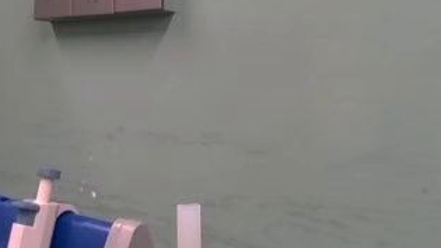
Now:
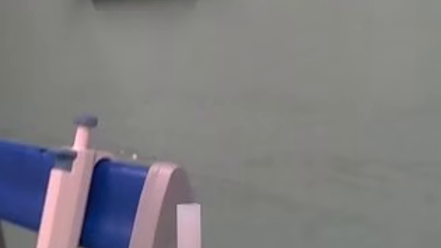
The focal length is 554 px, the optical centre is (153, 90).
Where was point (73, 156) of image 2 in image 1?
[35, 210]
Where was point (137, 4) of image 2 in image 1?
[101, 42]
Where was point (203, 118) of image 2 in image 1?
[164, 158]
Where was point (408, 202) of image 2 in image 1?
[360, 247]
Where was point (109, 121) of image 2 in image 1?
[69, 157]
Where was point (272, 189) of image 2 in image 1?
[230, 231]
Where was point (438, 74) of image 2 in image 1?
[390, 125]
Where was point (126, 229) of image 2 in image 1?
out of view
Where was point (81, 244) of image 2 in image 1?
out of view
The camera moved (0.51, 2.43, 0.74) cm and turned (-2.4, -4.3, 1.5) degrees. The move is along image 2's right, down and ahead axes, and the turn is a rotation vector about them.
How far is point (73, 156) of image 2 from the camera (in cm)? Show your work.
Same point in image 1: (35, 210)
Lens distortion: small
With the camera's turn undone = (35, 210) rotated by (2.4, 4.3, -1.5) degrees = (81, 187)
Disparity in y = 187 - 156 = 31 px
Pixels from centre = 187 - 90 = 97 px
Depth = (focal length × move down - pixels from centre × move ahead) / disparity = (554 × 2.43 - 97 × 0.74) / 31 = (1346.22 - 71.78) / 31 = 1274.44 / 31 = 41.1 cm
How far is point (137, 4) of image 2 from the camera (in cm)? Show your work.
Same point in image 1: (101, 42)
Lens distortion: small
With the camera's turn undone = (101, 42) rotated by (2.4, 4.3, -1.5) degrees = (141, 20)
Disparity in y = 20 - 4 = 16 px
Pixels from centre = 20 - 90 = -70 px
Depth = (focal length × move down - pixels from centre × move ahead) / disparity = (554 × 2.43 - (-70) × 0.74) / 16 = (1346.22 - (-51.8)) / 16 = 1398.02 / 16 = 87.4 cm
